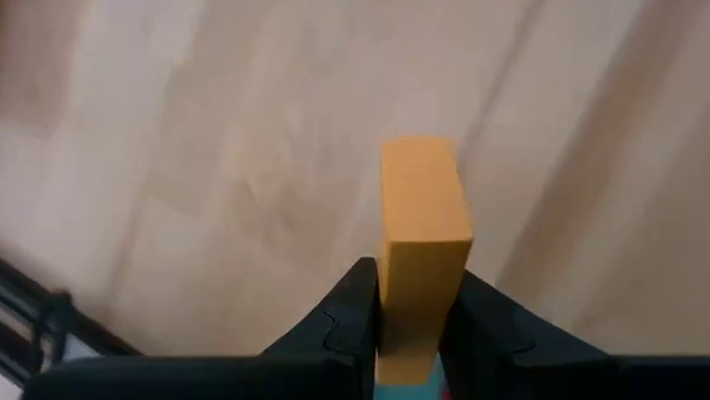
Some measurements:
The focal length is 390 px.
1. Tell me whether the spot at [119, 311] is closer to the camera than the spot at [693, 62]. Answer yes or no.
no
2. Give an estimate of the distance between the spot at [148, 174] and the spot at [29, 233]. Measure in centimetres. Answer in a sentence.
The segment joining the spot at [148, 174] and the spot at [29, 233] has a length of 13.3 cm.
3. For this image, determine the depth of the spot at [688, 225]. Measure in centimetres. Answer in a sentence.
The spot at [688, 225] appears at a camera distance of 18.6 cm.
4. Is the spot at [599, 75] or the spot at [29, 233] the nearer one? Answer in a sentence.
Looking at the spot at [599, 75] and the spot at [29, 233], what sits nearer the lens is the spot at [599, 75].
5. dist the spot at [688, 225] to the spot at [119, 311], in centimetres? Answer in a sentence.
The spot at [688, 225] and the spot at [119, 311] are 37.0 cm apart.
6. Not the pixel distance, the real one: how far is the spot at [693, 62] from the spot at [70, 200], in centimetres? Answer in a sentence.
Measured point to point, the spot at [693, 62] and the spot at [70, 200] are 40.4 cm apart.
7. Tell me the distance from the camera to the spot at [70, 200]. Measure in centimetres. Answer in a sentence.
The camera is separated from the spot at [70, 200] by 30.3 cm.
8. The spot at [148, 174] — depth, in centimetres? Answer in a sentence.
In this image, the depth of the spot at [148, 174] is roughly 27.9 cm.
